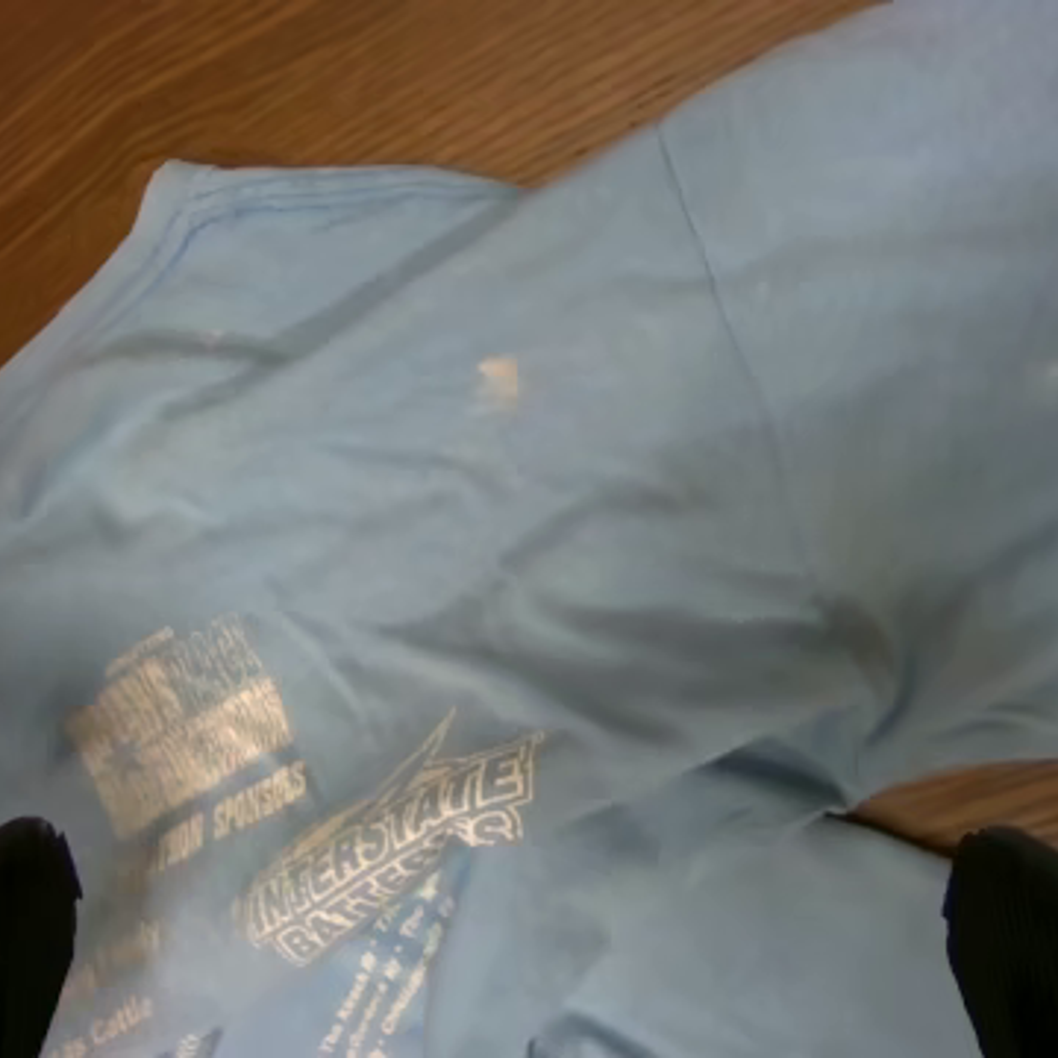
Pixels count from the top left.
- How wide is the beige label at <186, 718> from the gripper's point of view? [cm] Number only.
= 5.7
